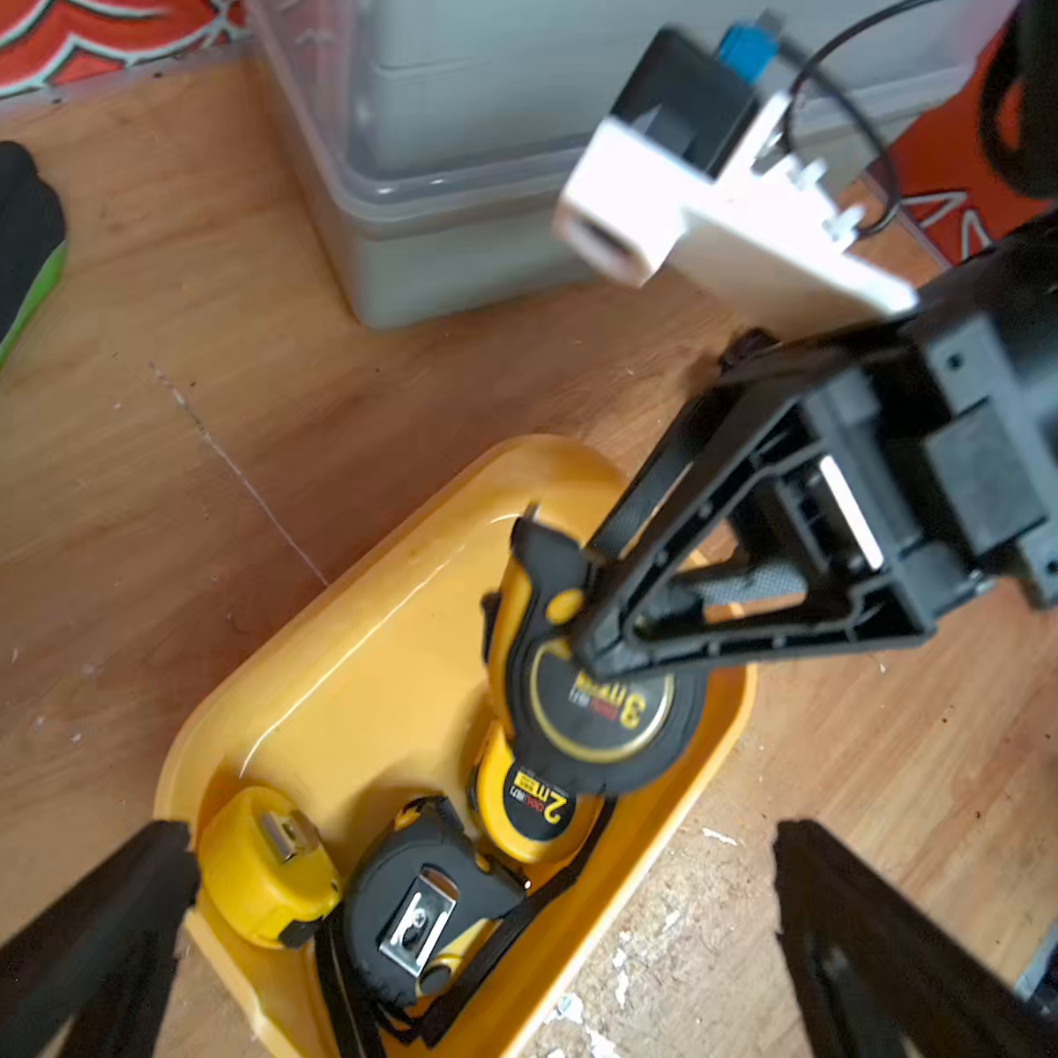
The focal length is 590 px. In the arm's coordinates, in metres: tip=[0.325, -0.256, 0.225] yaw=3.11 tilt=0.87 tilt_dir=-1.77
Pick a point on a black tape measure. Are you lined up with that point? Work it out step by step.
Black tape measure: pixel (422, 901)
Going straight down, the gripper lands at: (383, 799)
Gap right in the picture ≈ 0.015 m
Gap up in the picture ≈ -0.035 m
Picture right, in the arm's axes = (cos(yaw), sin(yaw)) = (cos(3.11), sin(3.11)) = (-1.000, 0.032)
Picture up, in the arm's axes = (-sin(yaw), cos(yaw)) = (-0.032, -1.000)
Move = gap right × picture right + gap up × picture up = 0.015 × (-1.000, 0.032) + (-0.035) × (-0.032, -1.000) = (-0.014, 0.035) m
Target = tip + move = (0.325, -0.256) + (-0.014, 0.035) = (0.311, -0.221) m
Distance to move = √((-0.014)² + 0.035²) = 0.038 m
Lined up (within 0.02 m)? 0.038 ≥ 0.02, so no
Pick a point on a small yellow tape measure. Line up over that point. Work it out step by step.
Small yellow tape measure: pixel (259, 866)
Going straight down, the gripper lands at: (383, 799)
Gap right in the picture ≈ -0.048 m
Gap up in the picture ≈ -0.019 m
Picture right, in the arm's axes = (cos(yaw), sin(yaw)) = (cos(3.11), sin(3.11)) = (-1.000, 0.032)
Picture up, in the arm's axes = (-sin(yaw), cos(yaw)) = (-0.032, -1.000)
Move = gap right × picture right + gap up × picture up = -0.048 × (-1.000, 0.032) + (-0.019) × (-0.032, -1.000) = (0.049, 0.017) m
Target = tip + move = (0.325, -0.256) + (0.049, 0.017) = (0.374, -0.239) m
Distance to move = √(0.049² + 0.017²) = 0.052 m
Lined up to begin with (within 0.02 m)? 0.052 ≥ 0.02, so no
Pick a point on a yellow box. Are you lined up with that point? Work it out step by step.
Yellow box: pixel (378, 659)
Going straight down, the gripper lands at: (383, 799)
Gap right in the picture ≈ -0.006 m
Gap up in the picture ≈ 0.062 m
Picture right, in the arm's axes = (cos(yaw), sin(yaw)) = (cos(3.11), sin(3.11)) = (-1.000, 0.032)
Picture up, in the arm's axes = (-sin(yaw), cos(yaw)) = (-0.032, -1.000)
Move = gap right × picture right + gap up × picture up = -0.006 × (-1.000, 0.032) + 0.062 × (-0.032, -1.000) = (0.004, -0.062) m
Target = tip + move = (0.325, -0.256) + (0.004, -0.062) = (0.329, -0.318) m
Distance to move = √(0.004² + (-0.062)²) = 0.062 m
Lined up (within 0.02 m)? 0.062 ≥ 0.02, so no
